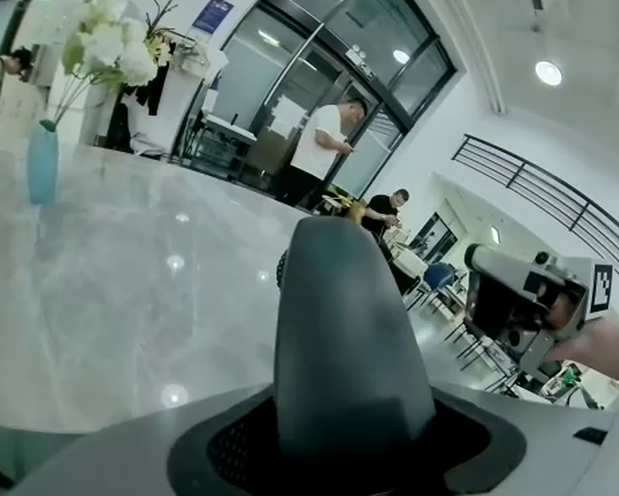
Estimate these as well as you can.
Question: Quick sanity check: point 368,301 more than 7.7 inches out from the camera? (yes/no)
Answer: no

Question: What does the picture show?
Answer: A tilted wide-angle view of an indoor space with a pale glossy surface, a vase of flowers, people in the background and a hand holding a gray device.

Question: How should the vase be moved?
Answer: Grip its body gently and keep it upright so that the flowers don't tip it over.

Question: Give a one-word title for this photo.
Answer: Indoors

